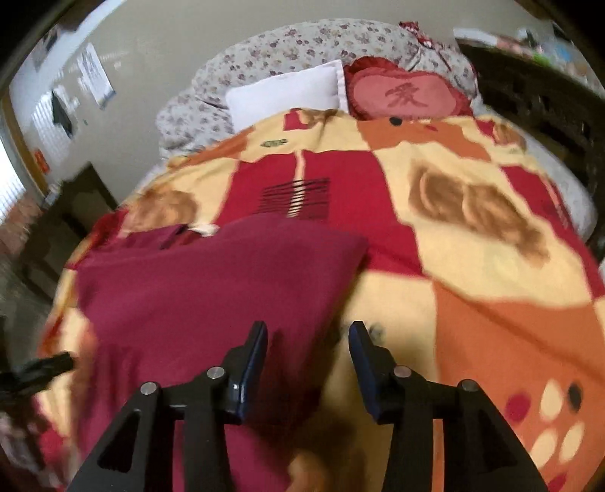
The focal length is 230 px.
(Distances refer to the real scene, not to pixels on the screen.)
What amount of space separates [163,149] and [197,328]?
1.028 m

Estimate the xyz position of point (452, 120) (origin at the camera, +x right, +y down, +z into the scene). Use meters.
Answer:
(0.357, -0.359, 0.394)

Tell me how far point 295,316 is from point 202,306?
0.280 ft

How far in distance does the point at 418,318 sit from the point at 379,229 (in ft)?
0.300

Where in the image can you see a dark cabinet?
[70,224]

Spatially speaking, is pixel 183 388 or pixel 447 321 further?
pixel 447 321

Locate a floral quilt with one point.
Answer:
(287, 49)

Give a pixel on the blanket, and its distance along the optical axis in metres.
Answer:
(473,273), 0.174 metres

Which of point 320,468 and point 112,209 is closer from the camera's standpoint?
point 320,468

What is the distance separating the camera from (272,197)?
13.65 inches

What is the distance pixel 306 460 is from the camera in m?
0.130

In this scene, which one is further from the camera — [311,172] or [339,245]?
[311,172]

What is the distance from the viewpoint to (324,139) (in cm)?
38.5

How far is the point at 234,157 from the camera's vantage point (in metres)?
0.407

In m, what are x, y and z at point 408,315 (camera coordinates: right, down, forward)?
(0.083, 0.038, 0.171)

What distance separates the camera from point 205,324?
174 millimetres

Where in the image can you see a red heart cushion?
(408, 95)

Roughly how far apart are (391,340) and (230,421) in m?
0.135

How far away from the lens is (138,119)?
903 mm

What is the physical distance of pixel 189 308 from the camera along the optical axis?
185 mm

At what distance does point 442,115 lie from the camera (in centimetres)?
46.7
